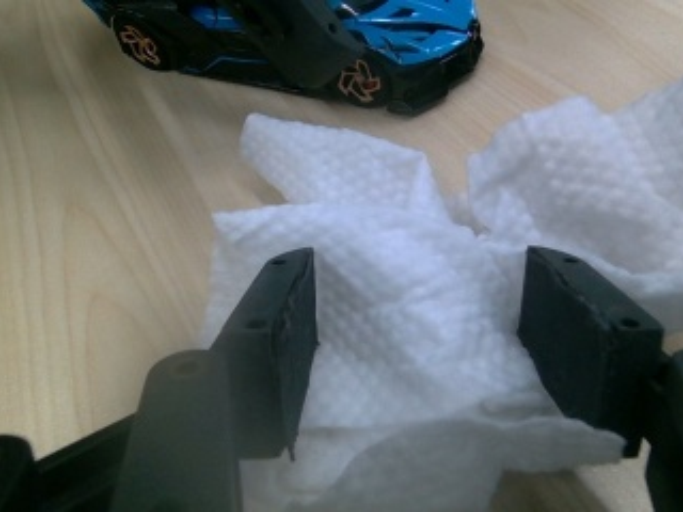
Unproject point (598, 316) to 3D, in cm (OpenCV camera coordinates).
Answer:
(3.7, 0.9, 6.5)

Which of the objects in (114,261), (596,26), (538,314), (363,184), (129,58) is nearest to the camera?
(538,314)

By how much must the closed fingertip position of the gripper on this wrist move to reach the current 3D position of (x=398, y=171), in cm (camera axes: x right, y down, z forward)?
(-0.4, -2.8, 0.6)

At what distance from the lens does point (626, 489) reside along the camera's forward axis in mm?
83

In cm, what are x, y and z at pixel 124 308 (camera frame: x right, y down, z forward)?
(-5.9, 1.4, 13.2)

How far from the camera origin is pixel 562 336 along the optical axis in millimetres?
74

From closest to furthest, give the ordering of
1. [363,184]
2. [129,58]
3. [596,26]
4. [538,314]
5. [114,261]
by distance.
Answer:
1. [538,314]
2. [363,184]
3. [114,261]
4. [596,26]
5. [129,58]

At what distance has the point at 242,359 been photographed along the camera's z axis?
68mm

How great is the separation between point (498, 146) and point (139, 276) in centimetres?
10.4

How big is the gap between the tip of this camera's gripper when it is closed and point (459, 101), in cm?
7.8

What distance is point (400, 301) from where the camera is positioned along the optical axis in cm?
9.1

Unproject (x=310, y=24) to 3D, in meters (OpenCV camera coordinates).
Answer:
(-0.008, -0.063, 0.127)

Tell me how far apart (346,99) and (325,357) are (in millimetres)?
98

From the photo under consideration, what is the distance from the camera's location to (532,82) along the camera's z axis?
0.156 metres

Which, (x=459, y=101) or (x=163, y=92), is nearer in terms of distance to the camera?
(x=459, y=101)

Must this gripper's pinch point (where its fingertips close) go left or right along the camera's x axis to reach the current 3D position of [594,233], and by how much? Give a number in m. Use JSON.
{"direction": "right", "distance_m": 0.035}

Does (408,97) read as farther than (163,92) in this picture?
No

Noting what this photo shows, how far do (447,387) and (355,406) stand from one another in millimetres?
18

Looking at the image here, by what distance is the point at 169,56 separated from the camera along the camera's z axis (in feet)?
0.593

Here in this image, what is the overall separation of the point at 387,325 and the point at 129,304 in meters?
0.079

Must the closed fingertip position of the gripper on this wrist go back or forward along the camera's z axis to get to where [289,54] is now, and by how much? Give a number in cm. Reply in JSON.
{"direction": "forward", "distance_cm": 2.6}

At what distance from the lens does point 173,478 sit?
0.048 metres

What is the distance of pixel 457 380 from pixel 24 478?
2.48 inches

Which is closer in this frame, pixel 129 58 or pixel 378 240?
pixel 378 240

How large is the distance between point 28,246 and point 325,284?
0.349ft

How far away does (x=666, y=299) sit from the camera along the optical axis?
0.078 meters

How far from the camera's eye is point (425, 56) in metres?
0.145
